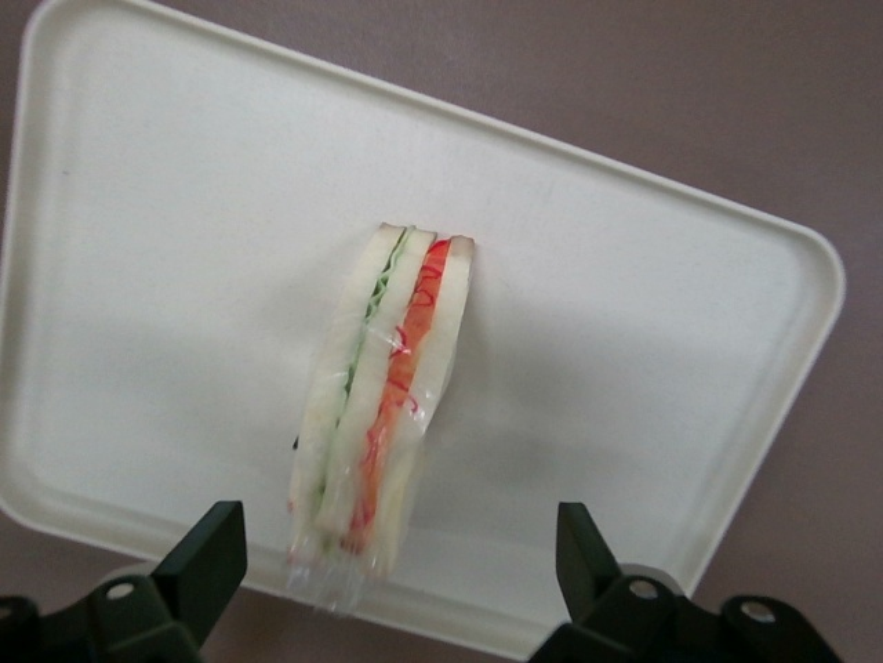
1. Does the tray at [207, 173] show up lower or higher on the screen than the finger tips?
higher
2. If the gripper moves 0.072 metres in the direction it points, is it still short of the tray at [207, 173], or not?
yes
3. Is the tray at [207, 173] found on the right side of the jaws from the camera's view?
no
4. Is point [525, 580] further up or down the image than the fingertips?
down
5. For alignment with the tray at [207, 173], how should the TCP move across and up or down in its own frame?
left: 0.097 metres / up: 0.113 metres
